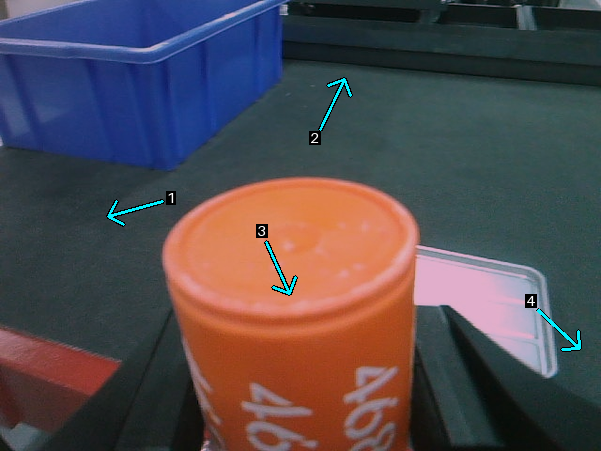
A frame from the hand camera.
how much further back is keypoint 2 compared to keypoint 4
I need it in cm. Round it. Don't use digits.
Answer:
sixty centimetres
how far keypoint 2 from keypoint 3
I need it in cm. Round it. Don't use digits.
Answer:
ninety-seven centimetres
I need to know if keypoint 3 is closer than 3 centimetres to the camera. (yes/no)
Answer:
no
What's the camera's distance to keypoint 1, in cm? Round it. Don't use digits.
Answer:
fifty-seven centimetres
